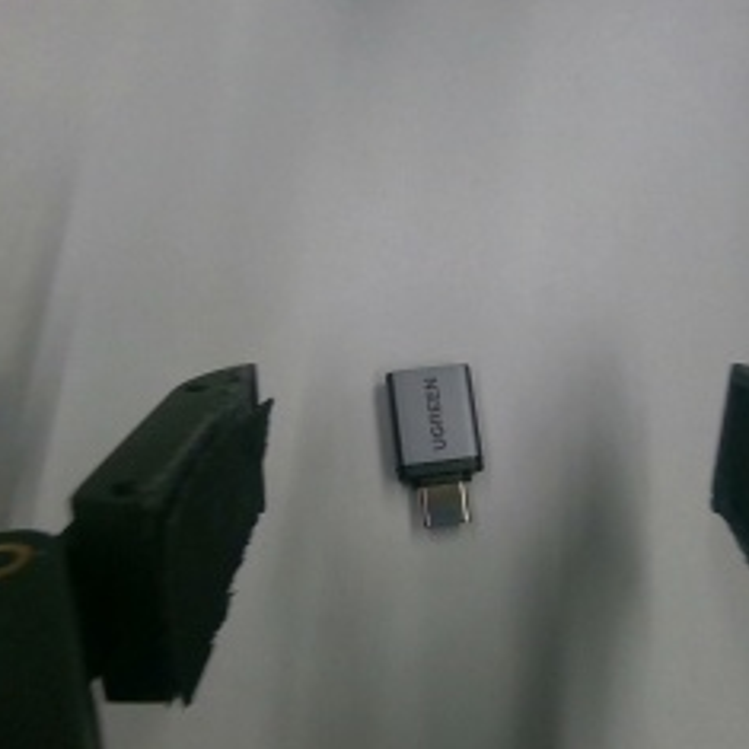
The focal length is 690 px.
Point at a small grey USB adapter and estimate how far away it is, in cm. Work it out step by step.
Pixel: (438, 441)
Opposite edges: (428, 367), (447, 525)
Apparent size = sqrt((447 - 428)**2 + (525 - 367)**2) = 159 px
Actual size ~ 2.7 cm
Depth = focal length * actual size / apparent size = 690 * 2.7 / 159 = 11.7 cm
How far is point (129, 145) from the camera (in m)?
0.132
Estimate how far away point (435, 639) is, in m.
0.116
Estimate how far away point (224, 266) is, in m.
0.128
